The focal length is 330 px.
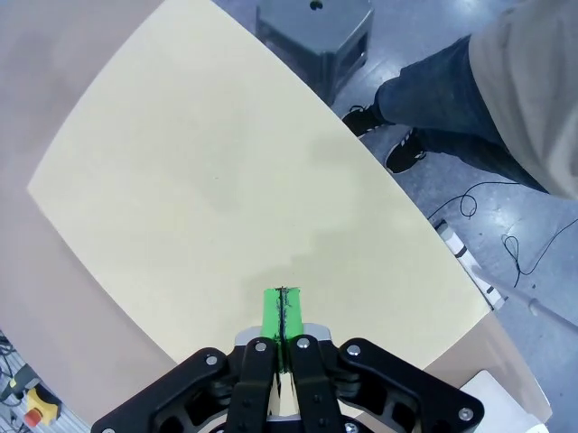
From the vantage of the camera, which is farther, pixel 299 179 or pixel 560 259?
pixel 560 259

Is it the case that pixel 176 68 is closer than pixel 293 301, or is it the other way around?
pixel 293 301

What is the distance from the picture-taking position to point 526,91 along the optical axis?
0.296m

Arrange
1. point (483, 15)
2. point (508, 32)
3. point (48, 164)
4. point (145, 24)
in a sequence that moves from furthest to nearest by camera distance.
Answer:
point (483, 15)
point (508, 32)
point (48, 164)
point (145, 24)

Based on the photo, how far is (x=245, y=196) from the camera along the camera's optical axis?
0.206 m

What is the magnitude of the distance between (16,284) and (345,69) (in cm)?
102.3

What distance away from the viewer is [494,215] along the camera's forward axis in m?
1.148

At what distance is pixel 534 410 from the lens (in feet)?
1.187

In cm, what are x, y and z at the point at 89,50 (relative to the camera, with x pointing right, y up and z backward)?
(-24.5, 21.2, -30.9)

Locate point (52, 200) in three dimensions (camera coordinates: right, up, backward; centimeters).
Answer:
(-19.1, 1.8, -21.6)

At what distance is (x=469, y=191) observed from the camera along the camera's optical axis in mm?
1140

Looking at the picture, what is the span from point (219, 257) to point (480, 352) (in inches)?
13.74

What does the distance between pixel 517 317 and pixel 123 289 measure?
61.65 inches

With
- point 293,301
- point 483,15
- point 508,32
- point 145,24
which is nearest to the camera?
point 293,301

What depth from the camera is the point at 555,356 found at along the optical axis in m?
1.228

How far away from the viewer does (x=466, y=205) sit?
114.8 cm

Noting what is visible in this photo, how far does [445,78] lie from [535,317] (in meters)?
1.349

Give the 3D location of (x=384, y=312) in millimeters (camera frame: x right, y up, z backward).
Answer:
(65, -62, -214)

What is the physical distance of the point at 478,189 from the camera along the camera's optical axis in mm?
1137

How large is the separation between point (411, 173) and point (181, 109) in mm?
1084

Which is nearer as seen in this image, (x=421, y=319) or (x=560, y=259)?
(x=421, y=319)

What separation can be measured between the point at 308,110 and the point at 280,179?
4.7 centimetres

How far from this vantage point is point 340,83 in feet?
3.370
